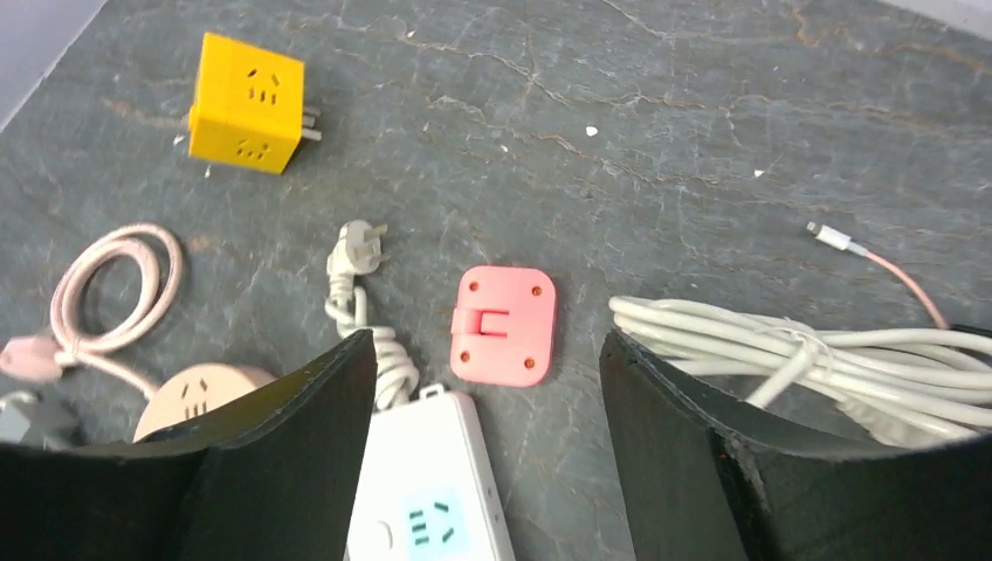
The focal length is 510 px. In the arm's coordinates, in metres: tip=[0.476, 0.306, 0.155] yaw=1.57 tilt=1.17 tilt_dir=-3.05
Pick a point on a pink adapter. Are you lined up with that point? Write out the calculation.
Pink adapter: pixel (504, 310)
Where the gripper would land if lowered vertically: (542, 375)
Gap right in the picture ≈ -0.020 m
Gap up in the picture ≈ 0.036 m
Picture right, in the arm's axes = (cos(yaw), sin(yaw)) = (cos(1.57), sin(1.57)) = (0.001, 1.000)
Picture up, in the arm's axes = (-sin(yaw), cos(yaw)) = (-1.000, 0.001)
Move = gap right × picture right + gap up × picture up = -0.020 × (0.001, 1.000) + 0.036 × (-1.000, 0.001) = (-0.036, -0.020) m
Goal = tip + move = (0.476, 0.306) + (-0.036, -0.020) = (0.440, 0.286) m
Distance to move = √((-0.036)² + (-0.020)²) = 0.041 m
Lined up (within 0.02 m)? 0.041 ≥ 0.02, so no
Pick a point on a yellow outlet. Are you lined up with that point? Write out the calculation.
Yellow outlet: pixel (246, 111)
Where the gripper would land if lowered vertically: (542, 375)
Gap right in the picture ≈ -0.170 m
Gap up in the picture ≈ 0.156 m
Picture right, in the arm's axes = (cos(yaw), sin(yaw)) = (cos(1.57), sin(1.57)) = (0.001, 1.000)
Picture up, in the arm's axes = (-sin(yaw), cos(yaw)) = (-1.000, 0.001)
Move = gap right × picture right + gap up × picture up = -0.170 × (0.001, 1.000) + 0.156 × (-1.000, 0.001) = (-0.156, -0.170) m
Goal = tip + move = (0.476, 0.306) + (-0.156, -0.170) = (0.320, 0.136) m
Distance to move = √((-0.156)² + (-0.170)²) = 0.231 m
Lined up (within 0.02 m)? 0.231 ≥ 0.02, so no
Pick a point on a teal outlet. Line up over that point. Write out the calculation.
Teal outlet: pixel (432, 507)
Where the gripper would land if lowered vertically: (542, 375)
Gap right in the picture ≈ -0.056 m
Gap up in the picture ≈ -0.066 m
Picture right, in the arm's axes = (cos(yaw), sin(yaw)) = (cos(1.57), sin(1.57)) = (0.001, 1.000)
Picture up, in the arm's axes = (-sin(yaw), cos(yaw)) = (-1.000, 0.001)
Move = gap right × picture right + gap up × picture up = -0.056 × (0.001, 1.000) + (-0.066) × (-1.000, 0.001) = (0.066, -0.056) m
Goal = tip + move = (0.476, 0.306) + (0.066, -0.056) = (0.542, 0.250) m
Distance to move = √(0.066² + (-0.056)²) = 0.087 m
Lined up to begin with (within 0.02 m)? 0.087 ≥ 0.02, so no
